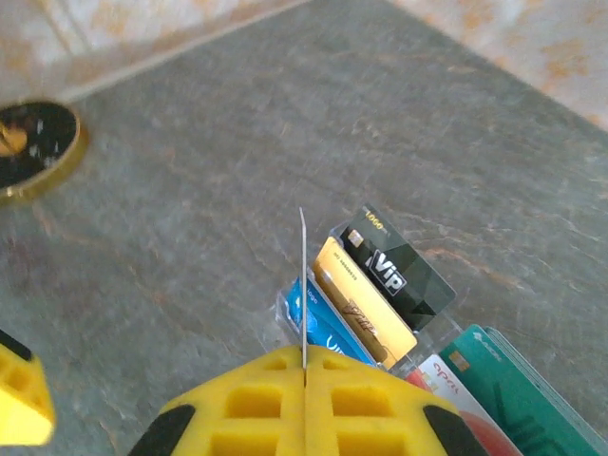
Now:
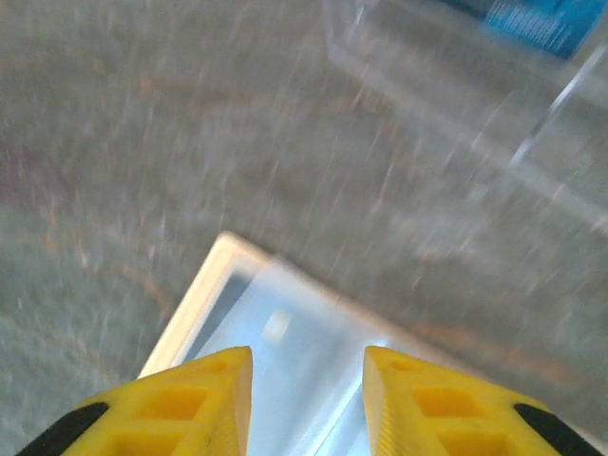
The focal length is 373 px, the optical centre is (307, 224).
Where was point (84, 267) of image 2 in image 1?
[74, 411]
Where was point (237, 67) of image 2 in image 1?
[213, 313]
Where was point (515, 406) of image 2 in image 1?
on the gripper
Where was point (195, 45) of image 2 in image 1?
[194, 286]
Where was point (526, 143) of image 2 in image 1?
hidden
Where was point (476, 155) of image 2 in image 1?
hidden
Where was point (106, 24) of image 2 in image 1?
[147, 243]
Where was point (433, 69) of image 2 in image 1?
hidden
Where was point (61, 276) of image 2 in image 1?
[56, 412]
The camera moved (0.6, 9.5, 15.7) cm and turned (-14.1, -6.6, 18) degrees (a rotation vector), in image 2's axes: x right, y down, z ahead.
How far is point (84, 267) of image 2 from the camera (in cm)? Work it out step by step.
Same point in image 1: (74, 411)
Lens distortion: small
Without the rotation = (74, 411) rotated by (14.1, 6.6, -18) degrees = (193, 348)
Disparity in x = 193 - 84 = 109 px
Pixels from centre = 193 - 307 = -114 px
Depth = (focal length · move right - pixels from centre · move ahead) / disparity = (373 · 0.6 - (-114) · 15.7) / 109 = (223.8 - (-1789.8)) / 109 = 2013.6 / 109 = 18.5 cm
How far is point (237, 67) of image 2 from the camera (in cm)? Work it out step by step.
Same point in image 1: (213, 313)
Lens distortion: small
Without the rotation = (213, 313) rotated by (14.1, 6.6, -18) degrees = (276, 237)
Disparity in y = 237 - 67 = 170 px
Pixels from centre = 237 - 224 = 13 px
Depth = (focal length · move down - pixels from centre · move ahead) / disparity = (373 · 9.5 - 13 · 15.7) / 170 = (3543.5 - 204.1) / 170 = 3339.4 / 170 = 19.6 cm
